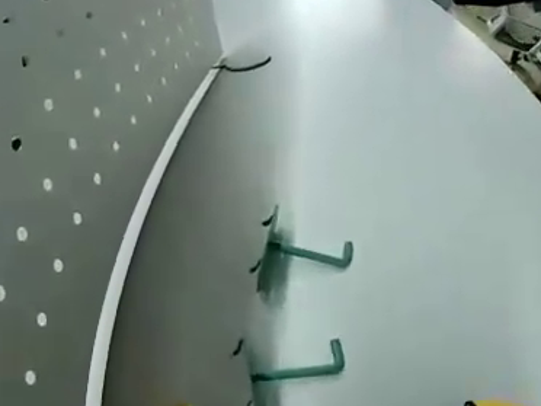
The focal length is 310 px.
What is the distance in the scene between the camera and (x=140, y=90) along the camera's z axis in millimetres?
188

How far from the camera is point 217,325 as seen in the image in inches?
5.39

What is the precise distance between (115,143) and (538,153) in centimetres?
30.5

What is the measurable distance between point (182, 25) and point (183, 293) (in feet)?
0.730

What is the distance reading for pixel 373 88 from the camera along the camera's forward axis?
25.2 centimetres

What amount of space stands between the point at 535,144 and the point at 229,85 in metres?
0.286

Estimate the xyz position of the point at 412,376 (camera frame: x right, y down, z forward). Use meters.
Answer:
(0.059, 0.072, 0.104)

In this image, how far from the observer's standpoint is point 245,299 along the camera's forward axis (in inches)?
5.64

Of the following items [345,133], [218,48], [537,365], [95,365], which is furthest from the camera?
[218,48]

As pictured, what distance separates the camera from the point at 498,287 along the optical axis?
0.120 metres

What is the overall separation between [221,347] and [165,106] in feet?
0.586

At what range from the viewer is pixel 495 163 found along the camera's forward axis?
176 millimetres

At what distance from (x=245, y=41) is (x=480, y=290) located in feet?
1.295

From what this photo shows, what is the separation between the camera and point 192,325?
0.139 meters

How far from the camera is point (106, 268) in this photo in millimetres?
153

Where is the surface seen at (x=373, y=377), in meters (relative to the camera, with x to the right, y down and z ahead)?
(0.041, 0.072, 0.108)

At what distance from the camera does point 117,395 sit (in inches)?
4.76

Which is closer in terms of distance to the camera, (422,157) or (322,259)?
(322,259)

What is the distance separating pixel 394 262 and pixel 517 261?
74mm

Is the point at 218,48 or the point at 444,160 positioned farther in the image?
the point at 218,48

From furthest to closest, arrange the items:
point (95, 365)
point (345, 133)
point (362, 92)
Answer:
point (362, 92), point (345, 133), point (95, 365)

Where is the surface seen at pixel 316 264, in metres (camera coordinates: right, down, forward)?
(0.022, 0.030, 0.148)

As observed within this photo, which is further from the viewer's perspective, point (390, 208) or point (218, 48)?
point (218, 48)
